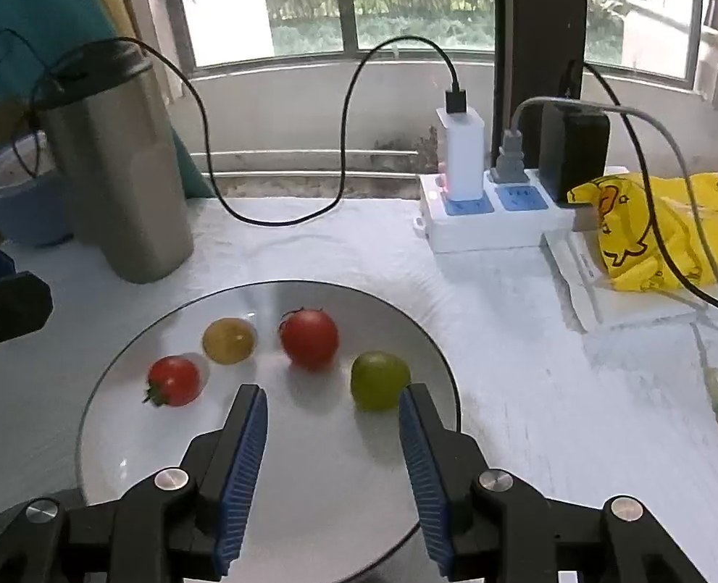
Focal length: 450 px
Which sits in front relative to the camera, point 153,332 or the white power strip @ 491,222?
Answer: point 153,332
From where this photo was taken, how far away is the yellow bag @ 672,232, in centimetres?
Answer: 20.2 centimetres
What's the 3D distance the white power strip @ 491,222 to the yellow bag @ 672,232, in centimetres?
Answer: 12.6 centimetres
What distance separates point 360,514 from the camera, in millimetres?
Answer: 169 millimetres
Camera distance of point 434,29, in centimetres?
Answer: 154.5 centimetres
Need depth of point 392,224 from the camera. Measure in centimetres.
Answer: 33.9 centimetres
